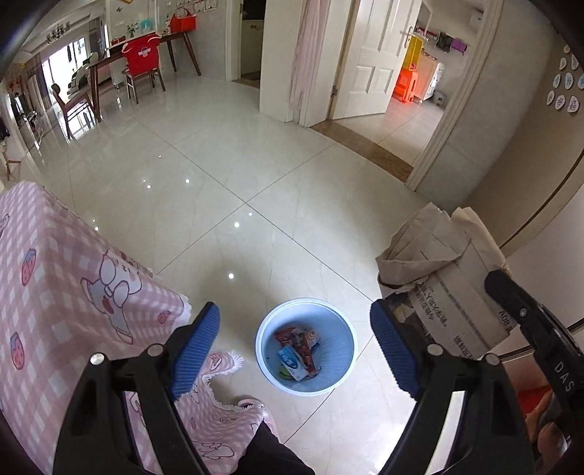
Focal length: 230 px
[INFO] the tile floor at pixel (226,164) camera range: 116 centimeters.
[INFO] 3D distance between the spot at pixel (386,143) and the spot at pixel (387,132): 22 centimeters.
